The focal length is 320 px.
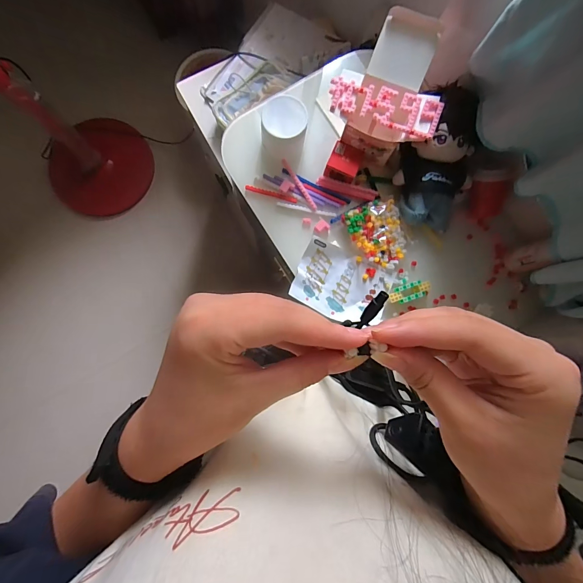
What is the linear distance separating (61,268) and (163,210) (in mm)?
452

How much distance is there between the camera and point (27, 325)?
120.7cm

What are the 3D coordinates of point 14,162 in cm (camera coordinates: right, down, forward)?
(-98.5, -45.7, 110.4)

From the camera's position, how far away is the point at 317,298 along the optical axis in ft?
1.845

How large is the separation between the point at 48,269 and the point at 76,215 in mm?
249

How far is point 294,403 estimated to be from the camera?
28.8 cm

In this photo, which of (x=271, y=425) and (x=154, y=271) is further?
(x=154, y=271)

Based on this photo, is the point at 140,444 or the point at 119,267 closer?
the point at 140,444

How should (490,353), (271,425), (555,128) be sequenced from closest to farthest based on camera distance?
(490,353) < (271,425) < (555,128)

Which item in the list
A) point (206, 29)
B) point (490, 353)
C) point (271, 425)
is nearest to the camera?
point (490, 353)

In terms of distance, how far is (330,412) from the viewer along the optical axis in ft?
0.928

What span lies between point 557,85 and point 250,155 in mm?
439

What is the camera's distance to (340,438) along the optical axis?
9.85 inches

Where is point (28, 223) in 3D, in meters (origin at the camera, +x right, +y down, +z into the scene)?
(-1.011, -0.261, 1.197)

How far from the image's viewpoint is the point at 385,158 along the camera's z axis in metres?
0.552

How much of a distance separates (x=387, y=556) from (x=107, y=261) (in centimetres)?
139.6

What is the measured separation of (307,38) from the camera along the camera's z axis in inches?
29.98

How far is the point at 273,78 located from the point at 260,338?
0.778 metres

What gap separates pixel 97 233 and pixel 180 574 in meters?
1.419

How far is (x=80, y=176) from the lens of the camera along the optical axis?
3.989 ft

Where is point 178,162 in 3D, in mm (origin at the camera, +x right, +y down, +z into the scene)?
(-475, -543, 1327)

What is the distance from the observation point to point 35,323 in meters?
1.210
